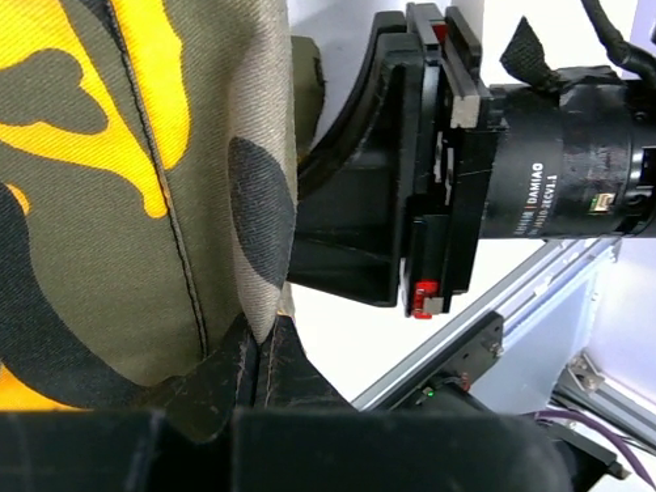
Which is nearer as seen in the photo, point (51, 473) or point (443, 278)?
point (51, 473)

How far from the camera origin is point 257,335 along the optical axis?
0.119m

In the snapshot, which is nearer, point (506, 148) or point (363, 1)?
point (506, 148)

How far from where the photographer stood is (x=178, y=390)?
8.5cm

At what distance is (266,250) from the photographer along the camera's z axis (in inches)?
4.63

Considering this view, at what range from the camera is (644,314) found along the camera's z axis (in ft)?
1.961

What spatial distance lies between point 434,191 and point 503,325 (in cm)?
34.9

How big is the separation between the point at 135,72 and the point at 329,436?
0.358 ft

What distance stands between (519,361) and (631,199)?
423mm

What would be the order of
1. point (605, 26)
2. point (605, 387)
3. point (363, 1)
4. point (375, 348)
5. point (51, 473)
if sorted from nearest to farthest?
point (51, 473), point (605, 26), point (363, 1), point (375, 348), point (605, 387)

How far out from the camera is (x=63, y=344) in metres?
0.143

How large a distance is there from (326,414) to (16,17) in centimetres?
11.5

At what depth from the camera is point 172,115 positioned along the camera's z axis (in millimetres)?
123

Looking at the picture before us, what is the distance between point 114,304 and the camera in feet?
0.469

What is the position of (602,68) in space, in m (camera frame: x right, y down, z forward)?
(0.093, -0.060, 0.184)

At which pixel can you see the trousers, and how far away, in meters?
(75, 145), 0.120 meters

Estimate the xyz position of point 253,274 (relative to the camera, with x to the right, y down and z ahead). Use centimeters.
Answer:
(-1.7, 0.7, 11.8)

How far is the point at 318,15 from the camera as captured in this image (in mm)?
215
